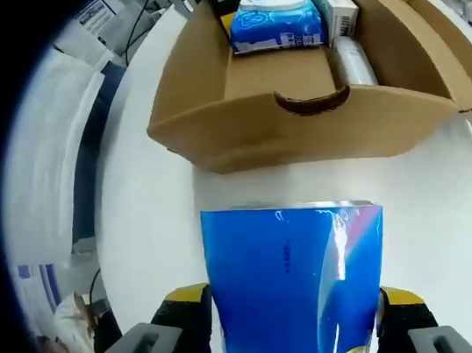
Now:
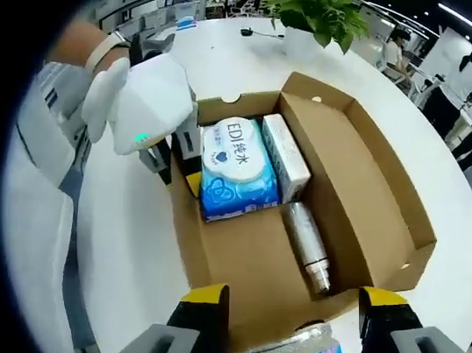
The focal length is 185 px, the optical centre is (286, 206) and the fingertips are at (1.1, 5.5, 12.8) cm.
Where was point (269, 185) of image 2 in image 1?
[309, 13]
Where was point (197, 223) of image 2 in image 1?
[226, 57]
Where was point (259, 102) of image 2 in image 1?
out of view
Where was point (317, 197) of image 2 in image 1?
[370, 34]
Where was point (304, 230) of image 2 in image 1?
[350, 57]
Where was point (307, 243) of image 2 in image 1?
[353, 68]
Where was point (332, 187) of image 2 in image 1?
[388, 10]
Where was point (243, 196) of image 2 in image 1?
[276, 20]
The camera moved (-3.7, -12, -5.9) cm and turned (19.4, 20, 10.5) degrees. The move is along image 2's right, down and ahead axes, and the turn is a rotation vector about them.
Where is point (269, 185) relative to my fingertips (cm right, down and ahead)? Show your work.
Same point in image 1: (309, 13)
Lens distortion: too large to triangulate
Depth ≈ 21.7 cm
Right of the camera = (x - centre x) * depth / focal length = (269 - 286) * 21.7 / 185 = -2.0 cm
Down from the camera = (y - centre y) * depth / focal length = (185 - 206) * 21.7 / 185 = -2.5 cm
From the fingertips = (right, down, depth) - fingertips = (-2.0, -2.5, 21.7) - (1.1, 5.5, 12.8) = (-3.1, -8.0, 8.9) cm
Between the fingers? no
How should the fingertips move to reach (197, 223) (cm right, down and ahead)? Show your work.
Same point in image 1: (226, 57)
Lens distortion: too large to triangulate
Depth ≈ 22.1 cm
Right of the camera ≈ -11.6 cm
Down from the camera ≈ 2.2 cm
From the fingertips = (right, down, depth) - fingertips = (-11.6, 2.2, 22.1) - (1.1, 5.5, 12.8) = (-12.7, -3.3, 9.3) cm
Between the fingers? no
